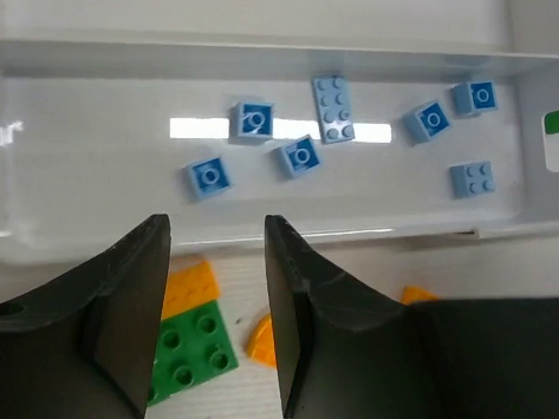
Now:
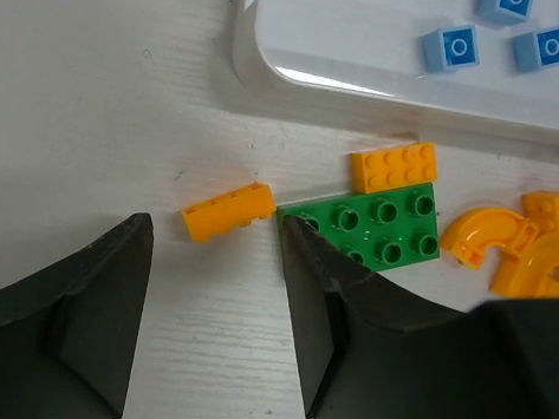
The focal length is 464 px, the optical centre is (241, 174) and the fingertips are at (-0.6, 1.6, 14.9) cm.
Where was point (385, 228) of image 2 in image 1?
[173, 353]
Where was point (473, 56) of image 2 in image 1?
[225, 181]
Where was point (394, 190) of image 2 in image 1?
[177, 316]
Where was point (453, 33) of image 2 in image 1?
[202, 165]
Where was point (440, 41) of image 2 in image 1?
[192, 175]
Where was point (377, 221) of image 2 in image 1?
[164, 349]
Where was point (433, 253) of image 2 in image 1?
[226, 366]
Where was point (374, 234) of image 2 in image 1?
[163, 361]
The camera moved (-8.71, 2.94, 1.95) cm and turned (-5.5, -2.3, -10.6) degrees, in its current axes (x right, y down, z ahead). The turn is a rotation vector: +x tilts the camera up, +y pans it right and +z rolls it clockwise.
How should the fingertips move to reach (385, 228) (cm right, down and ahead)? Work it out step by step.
Same point in image 1: (173, 353)
Lens distortion: small
With the camera's turn undone = (173, 353) rotated by (5.5, 2.3, 10.6) degrees = (167, 290)
Disparity in x = 167 - 385 = -218 px
Pixels from centre = 167 - 241 = -74 px
Depth = (focal length * move right - pixels from centre * move ahead) / disparity = (464 * (-8.71) - (-74) * 1.95) / (-218) = (-4041.44 - (-144.3)) / (-218) = -3897.14 / (-218) = 17.9 cm
Right of the camera = (x - centre x) * depth / focal length = (385 - 241) * 17.9 / 464 = 5.6 cm
Down from the camera = (y - centre y) * depth / focal length = (228 - 174) * 17.9 / 464 = 2.1 cm
From the fingertips = (right, down, depth) - fingertips = (5.6, 2.1, 17.9) - (-0.6, 1.6, 14.9) = (6.2, 0.5, 3.0) cm
If I closed now, would that point be between the fingertips? no
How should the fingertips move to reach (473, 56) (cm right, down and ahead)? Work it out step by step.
Same point in image 1: (225, 181)
Lens distortion: small
With the camera's turn undone = (225, 181) rotated by (5.5, 2.3, 10.6) degrees = (247, 135)
Disparity in x = 247 - 473 = -226 px
Pixels from centre = 247 - 241 = 6 px
Depth = (focal length * move right - pixels from centre * move ahead) / disparity = (464 * (-8.71) - 6 * 1.95) / (-226) = (-4041.44 - 11.7) / (-226) = -4053.14 / (-226) = 17.9 cm
Right of the camera = (x - centre x) * depth / focal length = (473 - 241) * 17.9 / 464 = 8.9 cm
Down from the camera = (y - centre y) * depth / focal length = (56 - 174) * 17.9 / 464 = -4.6 cm
From the fingertips = (right, down, depth) - fingertips = (8.9, -4.6, 17.9) - (-0.6, 1.6, 14.9) = (9.5, -6.2, 3.0) cm
If I closed now, would that point be between the fingertips? no
